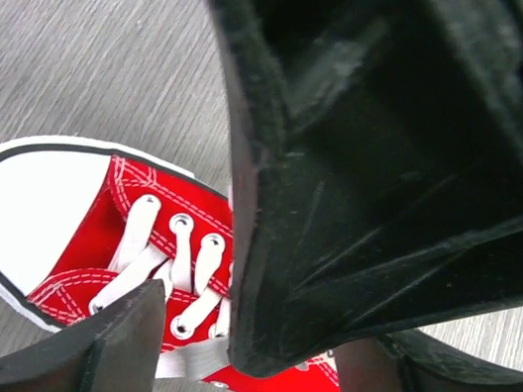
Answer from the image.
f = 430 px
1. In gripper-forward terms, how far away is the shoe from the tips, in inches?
1.4in
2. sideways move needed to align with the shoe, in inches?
left 2.6in
